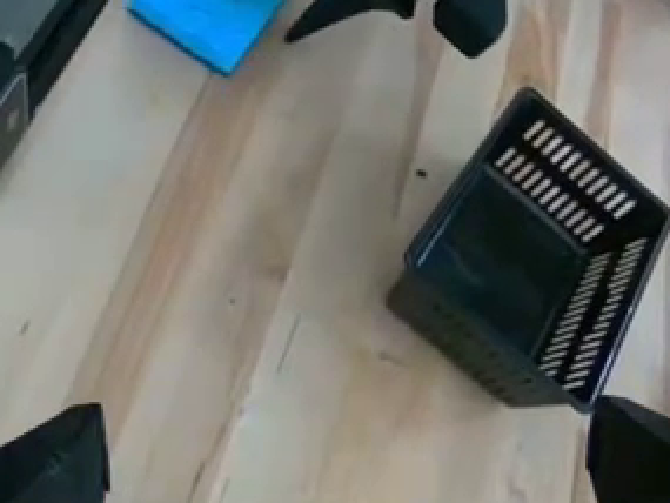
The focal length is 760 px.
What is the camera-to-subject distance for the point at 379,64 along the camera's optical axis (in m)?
0.48

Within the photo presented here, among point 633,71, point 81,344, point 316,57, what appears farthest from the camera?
point 633,71

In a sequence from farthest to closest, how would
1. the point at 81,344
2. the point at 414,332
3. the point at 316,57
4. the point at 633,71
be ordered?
1. the point at 633,71
2. the point at 316,57
3. the point at 414,332
4. the point at 81,344

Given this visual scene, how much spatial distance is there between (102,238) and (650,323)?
32.8 centimetres

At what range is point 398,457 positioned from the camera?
0.36 meters

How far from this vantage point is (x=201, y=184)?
1.251ft

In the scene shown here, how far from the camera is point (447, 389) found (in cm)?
38.9

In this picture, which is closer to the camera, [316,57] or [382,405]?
[382,405]

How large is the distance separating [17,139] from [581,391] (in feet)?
0.92

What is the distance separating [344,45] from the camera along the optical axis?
47.0 cm

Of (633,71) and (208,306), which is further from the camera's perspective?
(633,71)

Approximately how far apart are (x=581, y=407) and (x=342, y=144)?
0.19 m

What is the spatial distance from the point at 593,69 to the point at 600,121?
4.8 cm

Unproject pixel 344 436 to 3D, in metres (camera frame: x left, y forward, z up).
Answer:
(-0.004, 0.352, -0.086)

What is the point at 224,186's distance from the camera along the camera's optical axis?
38.7cm

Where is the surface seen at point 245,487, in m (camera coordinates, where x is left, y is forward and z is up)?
(0.039, 0.321, -0.102)

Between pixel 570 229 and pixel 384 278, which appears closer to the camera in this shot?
pixel 384 278

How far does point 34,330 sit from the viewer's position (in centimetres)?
31.3

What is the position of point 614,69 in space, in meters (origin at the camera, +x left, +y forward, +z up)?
(-0.203, 0.581, 0.131)

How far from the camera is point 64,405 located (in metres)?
0.30

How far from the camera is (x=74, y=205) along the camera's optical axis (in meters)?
0.35

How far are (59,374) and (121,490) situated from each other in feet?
0.18

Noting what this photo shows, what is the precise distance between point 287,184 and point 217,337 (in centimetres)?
9.8
